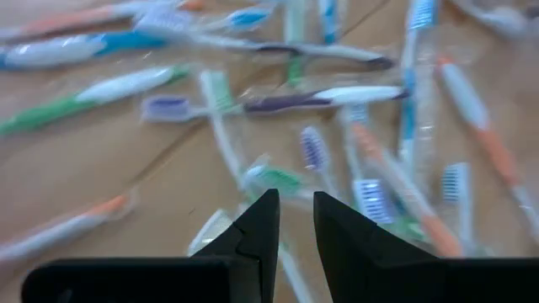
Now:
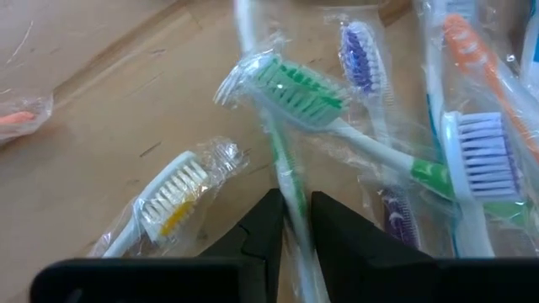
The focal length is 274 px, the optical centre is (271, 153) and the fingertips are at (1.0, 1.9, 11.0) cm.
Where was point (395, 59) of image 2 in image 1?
[330, 144]
